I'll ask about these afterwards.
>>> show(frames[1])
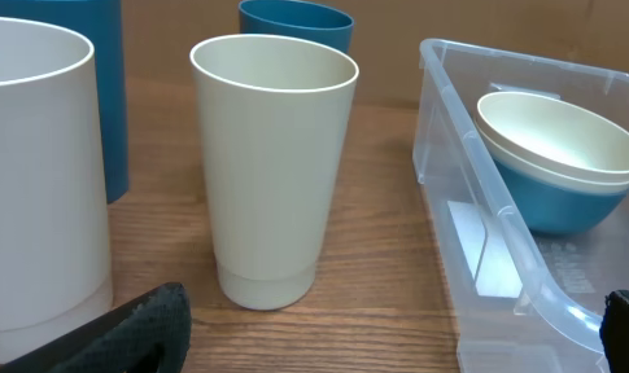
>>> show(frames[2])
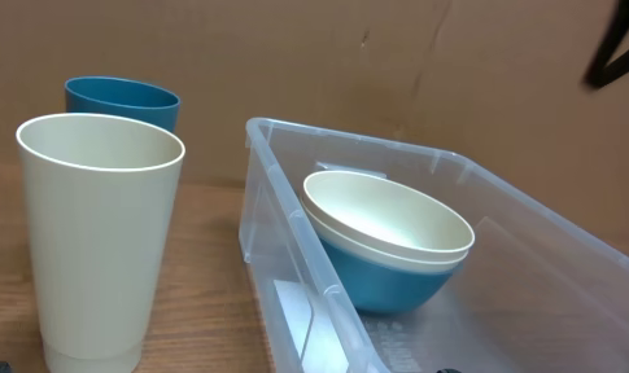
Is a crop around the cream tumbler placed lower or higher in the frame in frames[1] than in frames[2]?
Higher
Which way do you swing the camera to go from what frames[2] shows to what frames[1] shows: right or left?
Left
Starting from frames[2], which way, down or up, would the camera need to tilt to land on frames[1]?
Down
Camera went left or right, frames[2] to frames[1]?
Left
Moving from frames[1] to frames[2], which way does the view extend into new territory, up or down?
Up
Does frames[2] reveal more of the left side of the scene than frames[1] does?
No
